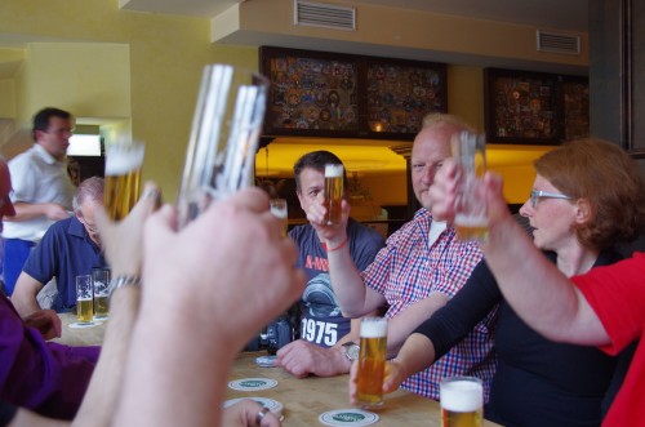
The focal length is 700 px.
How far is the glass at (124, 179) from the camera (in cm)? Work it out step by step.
Endpoints: (127, 137), (117, 221)
Physical size ≈ 11.9 cm
Size in the image = √((127 − 117)² + (221 − 137)²) = 85 px
Distance = focal length × physical size / size in the image = 700 × 11.9 / 85 = 98.0 cm
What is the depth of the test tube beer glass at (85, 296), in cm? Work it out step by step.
Endpoints: (84, 274), (85, 324)
Physical size ≈ 15.7 cm
Size in the image = √((85 − 84)² + (324 − 274)²) = 50 px
Distance = focal length × physical size / size in the image = 700 × 15.7 / 50 = 219.8 cm
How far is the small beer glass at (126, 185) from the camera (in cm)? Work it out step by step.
Endpoints: (126, 139), (117, 221)
Physical size ≈ 11.7 cm
Size in the image = √((126 − 117)² + (221 − 139)²) = 82 px
Distance = focal length × physical size / size in the image = 700 × 11.7 / 82 = 99.9 cm
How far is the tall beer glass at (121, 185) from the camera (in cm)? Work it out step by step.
Endpoints: (126, 139), (117, 221)
Physical size ≈ 11.7 cm
Size in the image = √((126 − 117)² + (221 − 139)²) = 82 px
Distance = focal length × physical size / size in the image = 700 × 11.7 / 82 = 99.9 cm
